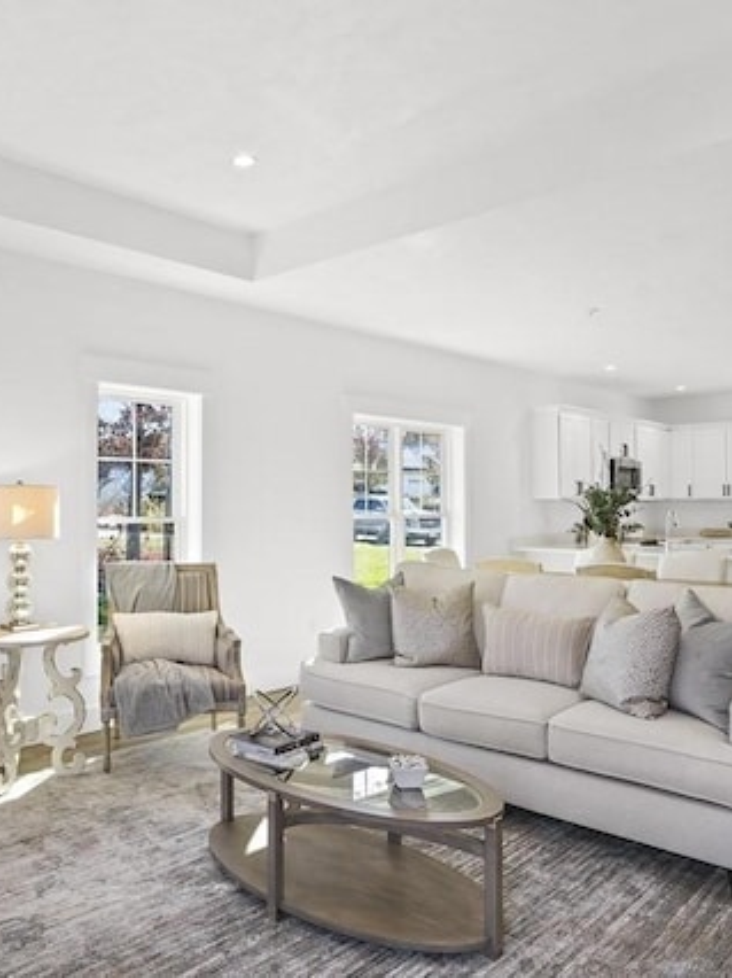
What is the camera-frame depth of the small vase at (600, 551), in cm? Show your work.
Edges: (579, 561), (626, 559)
True size across the view ≈ 32.4 cm
Apparent size = √((626 - 579)² + (561 - 559)²) = 47 px
Focal length ≈ 810 px
Distance = focal length · true size / apparent size = 810 · 32.4 / 47 = 558.4 cm
